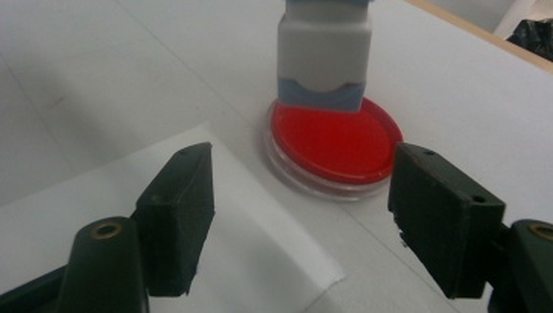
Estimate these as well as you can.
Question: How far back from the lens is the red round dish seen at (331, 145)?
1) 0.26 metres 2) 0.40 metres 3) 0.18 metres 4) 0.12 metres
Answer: 3) 0.18 metres

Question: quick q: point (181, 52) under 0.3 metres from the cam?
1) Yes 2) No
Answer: 1) Yes

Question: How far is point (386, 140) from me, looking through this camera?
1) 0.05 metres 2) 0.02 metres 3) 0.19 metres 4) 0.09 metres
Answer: 3) 0.19 metres

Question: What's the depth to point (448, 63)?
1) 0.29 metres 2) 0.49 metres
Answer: 1) 0.29 metres

